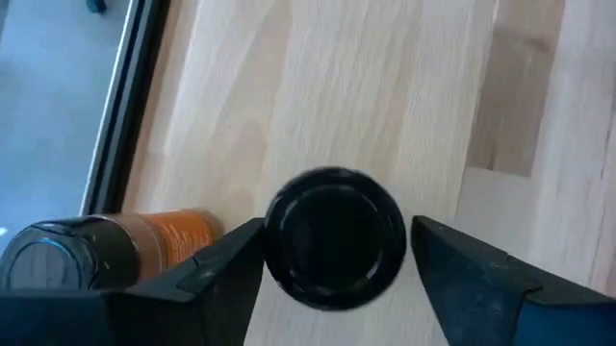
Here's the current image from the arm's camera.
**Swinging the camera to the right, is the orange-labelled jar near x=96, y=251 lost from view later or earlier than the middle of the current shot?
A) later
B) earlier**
B)

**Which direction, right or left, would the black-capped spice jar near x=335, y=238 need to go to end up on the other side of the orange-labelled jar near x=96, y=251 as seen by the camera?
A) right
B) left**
B)

